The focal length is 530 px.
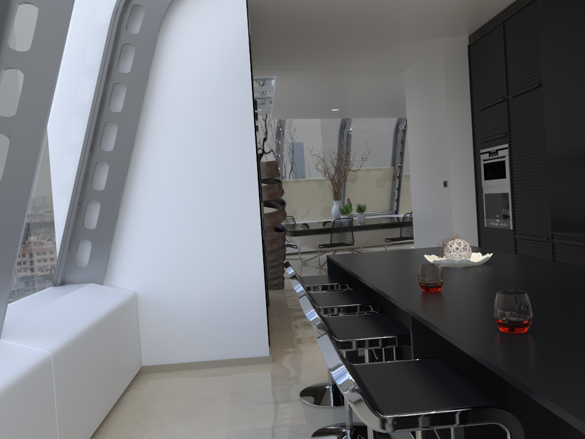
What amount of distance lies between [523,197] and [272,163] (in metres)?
3.62

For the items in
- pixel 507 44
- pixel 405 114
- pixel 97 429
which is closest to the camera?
pixel 97 429

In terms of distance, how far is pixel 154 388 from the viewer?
371 cm

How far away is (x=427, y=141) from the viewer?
21.0 feet

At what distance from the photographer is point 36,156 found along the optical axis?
2.36 meters

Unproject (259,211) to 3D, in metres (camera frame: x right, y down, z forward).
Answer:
(-0.26, -0.06, 4.09)

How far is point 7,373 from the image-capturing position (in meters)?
2.07

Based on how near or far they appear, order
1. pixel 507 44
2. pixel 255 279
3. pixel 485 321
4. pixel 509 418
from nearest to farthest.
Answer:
pixel 509 418, pixel 485 321, pixel 255 279, pixel 507 44

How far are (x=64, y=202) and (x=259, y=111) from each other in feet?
24.4

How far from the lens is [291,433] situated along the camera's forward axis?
2.86 meters

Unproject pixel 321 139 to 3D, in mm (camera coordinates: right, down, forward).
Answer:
(676, -1867, 12341)

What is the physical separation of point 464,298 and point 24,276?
8.72 ft

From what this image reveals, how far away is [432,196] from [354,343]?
4774mm

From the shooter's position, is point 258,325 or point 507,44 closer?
point 258,325

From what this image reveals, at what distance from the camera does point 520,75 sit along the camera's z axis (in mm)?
4698

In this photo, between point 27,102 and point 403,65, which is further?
point 403,65

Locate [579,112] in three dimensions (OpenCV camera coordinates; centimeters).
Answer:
(237, -88, 437)

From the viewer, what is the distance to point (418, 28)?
210 inches

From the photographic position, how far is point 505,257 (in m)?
2.94

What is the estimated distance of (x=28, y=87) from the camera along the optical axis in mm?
2348

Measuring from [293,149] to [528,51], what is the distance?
312 inches

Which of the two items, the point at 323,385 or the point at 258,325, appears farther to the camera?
the point at 258,325

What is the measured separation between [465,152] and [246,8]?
2958 mm
